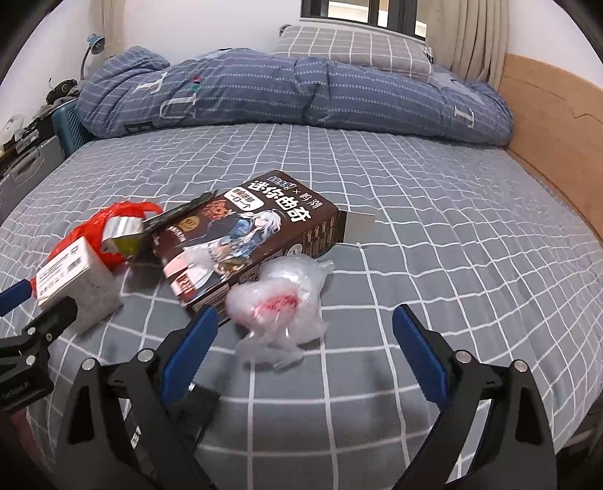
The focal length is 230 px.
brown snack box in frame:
YES
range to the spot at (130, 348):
13.6 centimetres
